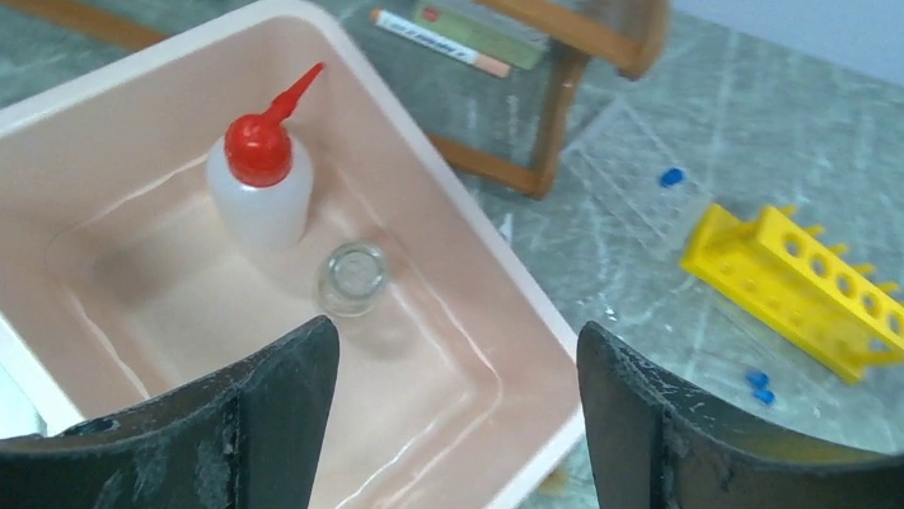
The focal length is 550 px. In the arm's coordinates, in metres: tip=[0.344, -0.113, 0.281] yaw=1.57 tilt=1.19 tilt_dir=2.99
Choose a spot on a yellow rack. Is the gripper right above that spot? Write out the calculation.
Yellow rack: at (759, 258)
Going straight down, the gripper lands at: (338, 381)
Gap right in the image ≈ 0.356 m
Gap up in the image ≈ 0.116 m
Image right, in the arm's axes = (cos(yaw), sin(yaw)) = (cos(1.57), sin(1.57)) = (0.001, 1.000)
Image up, in the arm's axes = (-sin(yaw), cos(yaw)) = (-1.000, 0.001)
Move = gap right · image right + gap up · image up = 0.356 · (0.001, 1.000) + 0.116 · (-1.000, 0.001) = (-0.116, 0.356) m
New position = tip + move = (0.344, -0.113) + (-0.116, 0.356) = (0.228, 0.243) m
Distance to move = √((-0.116)² + 0.356²) = 0.374 m
Lined up (within 0.02 m)? 0.374 ≥ 0.02, so no
